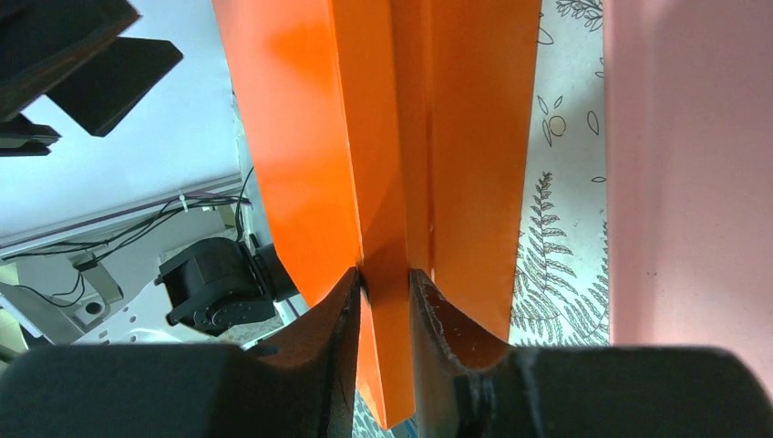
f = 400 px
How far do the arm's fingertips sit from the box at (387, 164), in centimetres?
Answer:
5.1 centimetres
